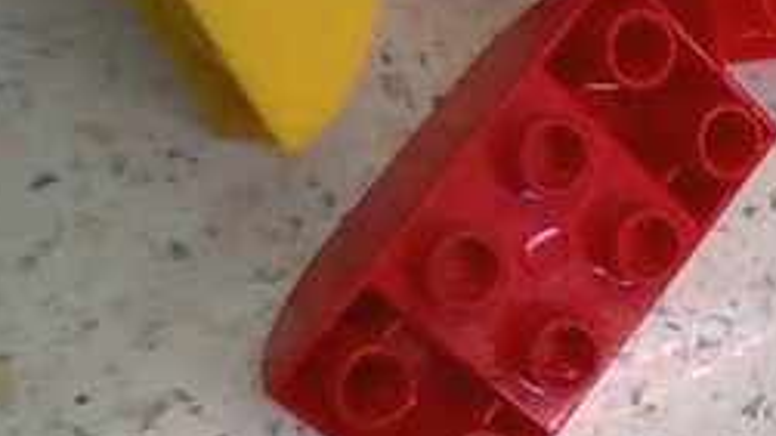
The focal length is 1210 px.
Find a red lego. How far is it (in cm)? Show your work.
Position in the image: (480, 286)
Opposite edges: (406, 148), (636, 325)
Apparent size = √((636 - 406)² + (325 - 148)²) = 290 px
Physical size ≈ 3.5 cm
Depth = focal length × physical size / apparent size = 1210 × 3.5 / 290 = 14.6 cm
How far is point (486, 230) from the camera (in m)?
0.14
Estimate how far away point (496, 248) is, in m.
0.13
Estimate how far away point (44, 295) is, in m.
0.14
